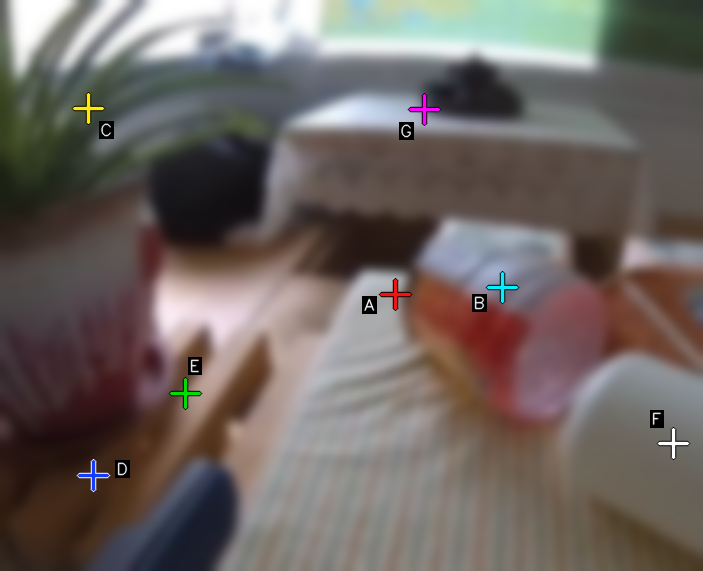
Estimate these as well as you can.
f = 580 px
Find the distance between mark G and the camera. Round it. Approx. 127 centimeters.
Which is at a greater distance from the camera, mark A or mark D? Mark A.
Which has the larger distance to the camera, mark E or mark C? Mark E.
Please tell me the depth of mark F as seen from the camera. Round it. Approx. 20 centimeters.
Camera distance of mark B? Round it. Approx. 29 centimeters.
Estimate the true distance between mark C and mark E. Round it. Approx. 19 centimeters.
